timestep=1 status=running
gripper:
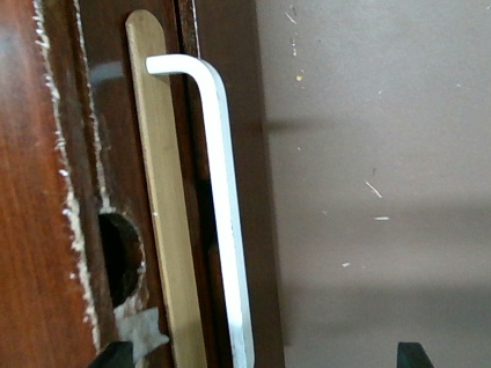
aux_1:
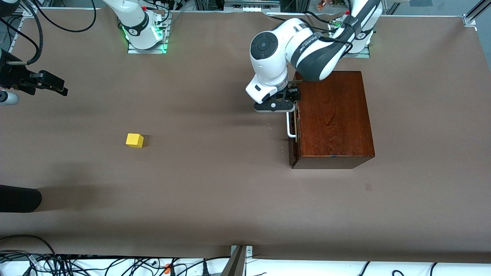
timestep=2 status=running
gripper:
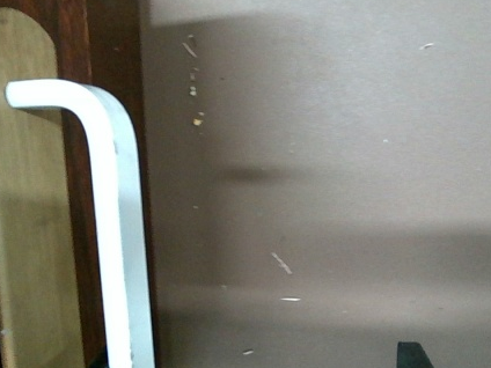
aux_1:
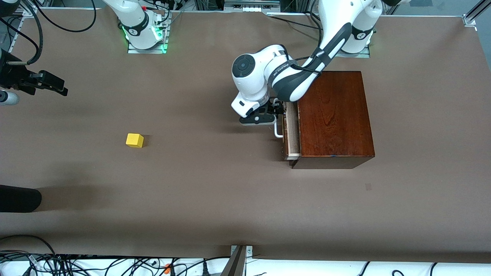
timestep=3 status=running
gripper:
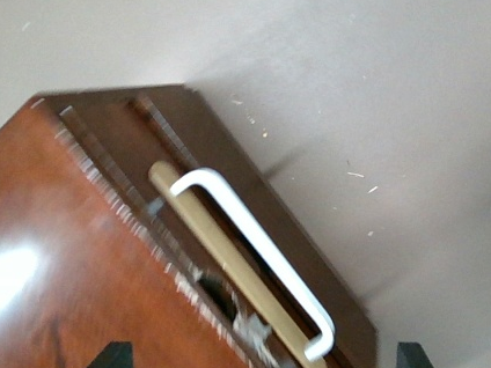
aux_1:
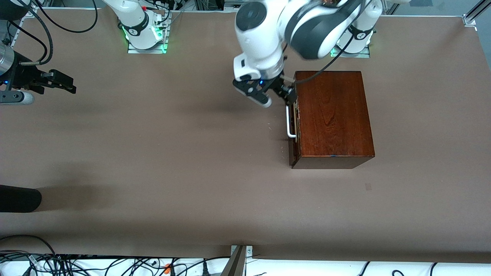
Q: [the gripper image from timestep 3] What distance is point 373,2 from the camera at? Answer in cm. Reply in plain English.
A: Somewhere near 40.0 cm.
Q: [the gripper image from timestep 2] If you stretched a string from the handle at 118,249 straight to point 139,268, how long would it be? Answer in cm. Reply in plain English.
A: It's about 1.0 cm.
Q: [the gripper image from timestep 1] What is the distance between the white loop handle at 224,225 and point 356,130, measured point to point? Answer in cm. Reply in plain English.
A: The distance is about 16.8 cm.
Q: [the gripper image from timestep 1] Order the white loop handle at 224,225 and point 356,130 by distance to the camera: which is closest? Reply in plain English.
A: It's the white loop handle at 224,225.
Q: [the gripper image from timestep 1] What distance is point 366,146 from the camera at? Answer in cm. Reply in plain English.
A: About 32.8 cm from the camera.
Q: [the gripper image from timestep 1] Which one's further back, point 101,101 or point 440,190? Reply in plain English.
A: Point 440,190.
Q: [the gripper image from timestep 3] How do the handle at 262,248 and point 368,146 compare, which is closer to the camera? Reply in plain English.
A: Going with the handle at 262,248.
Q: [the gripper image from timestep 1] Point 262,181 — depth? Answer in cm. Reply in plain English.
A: I'd say 33.4 cm.
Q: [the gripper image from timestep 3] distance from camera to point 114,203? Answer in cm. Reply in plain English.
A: Its depth is about 28.3 cm.
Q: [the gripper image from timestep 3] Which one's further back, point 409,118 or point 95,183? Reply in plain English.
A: It would be point 409,118.
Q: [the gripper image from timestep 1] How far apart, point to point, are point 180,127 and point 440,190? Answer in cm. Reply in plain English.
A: My estimate is 20.1 cm.
